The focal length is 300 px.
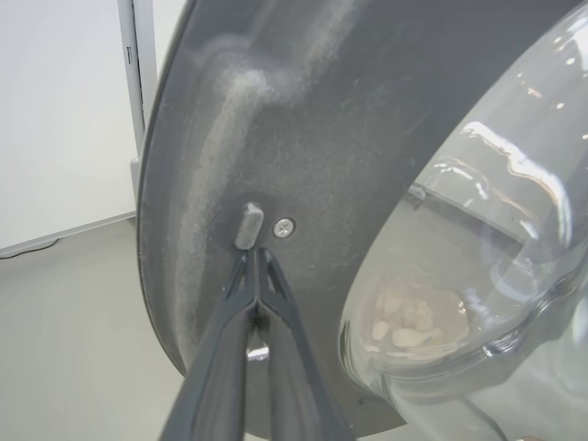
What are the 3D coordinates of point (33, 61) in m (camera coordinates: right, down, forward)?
(-0.424, -0.261, 0.424)

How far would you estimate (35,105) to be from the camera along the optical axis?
1.491ft

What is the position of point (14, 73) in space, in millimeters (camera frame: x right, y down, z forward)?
(-451, -239, 416)

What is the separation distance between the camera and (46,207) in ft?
1.786

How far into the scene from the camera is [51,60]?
44.0 centimetres

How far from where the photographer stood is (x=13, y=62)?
40.8cm

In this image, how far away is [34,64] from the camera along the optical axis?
42.7cm

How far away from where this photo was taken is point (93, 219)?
0.616 meters

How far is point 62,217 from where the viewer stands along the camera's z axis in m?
0.573

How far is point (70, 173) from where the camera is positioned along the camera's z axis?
543 millimetres

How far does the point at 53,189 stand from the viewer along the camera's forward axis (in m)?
0.537

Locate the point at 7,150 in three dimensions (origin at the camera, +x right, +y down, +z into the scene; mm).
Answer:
(-504, -124, 459)
